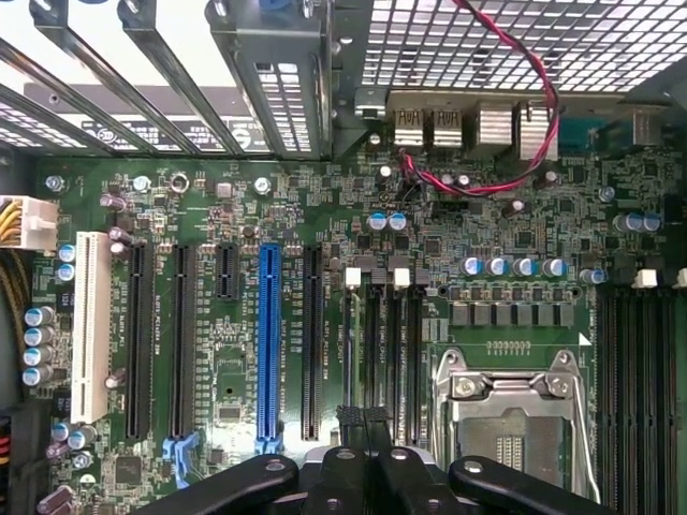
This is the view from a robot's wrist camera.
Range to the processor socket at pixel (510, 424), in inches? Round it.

The camera is 8 in from the processor socket at pixel (510, 424).

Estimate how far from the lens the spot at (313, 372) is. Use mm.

Around 205 mm.

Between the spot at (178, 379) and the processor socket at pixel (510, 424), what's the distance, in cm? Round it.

About 16 cm, straight-line.

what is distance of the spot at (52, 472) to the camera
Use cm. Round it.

Close to 20 cm.

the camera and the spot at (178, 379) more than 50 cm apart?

no

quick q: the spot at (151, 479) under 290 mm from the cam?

yes

